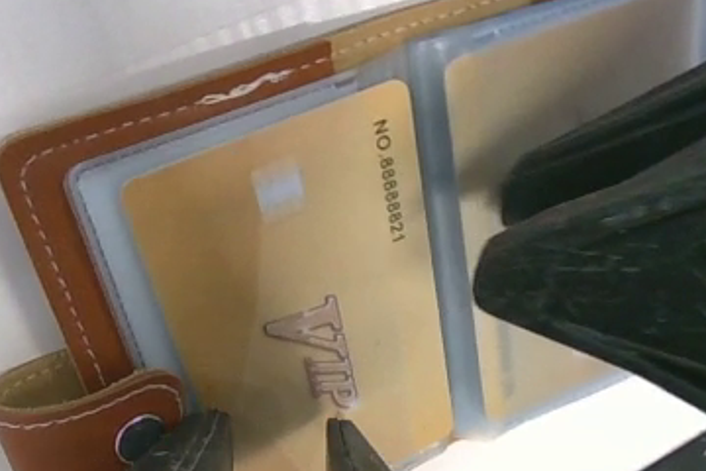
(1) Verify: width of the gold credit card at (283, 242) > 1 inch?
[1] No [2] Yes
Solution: 2
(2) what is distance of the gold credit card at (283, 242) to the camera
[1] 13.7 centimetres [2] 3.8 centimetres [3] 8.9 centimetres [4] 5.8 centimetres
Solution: 1
